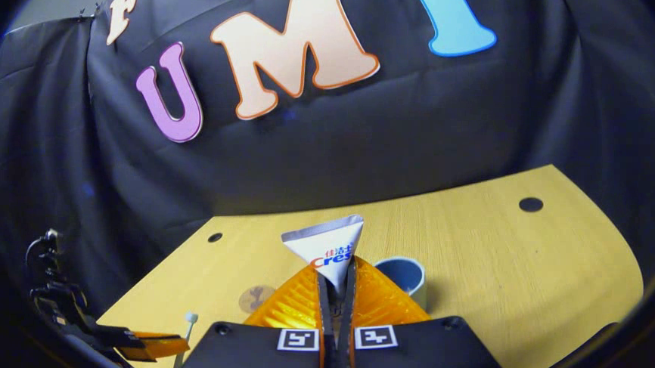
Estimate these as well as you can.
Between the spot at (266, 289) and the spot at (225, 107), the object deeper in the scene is the spot at (225, 107).
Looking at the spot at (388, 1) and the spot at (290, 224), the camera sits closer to the spot at (388, 1).
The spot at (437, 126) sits 493mm from the camera.
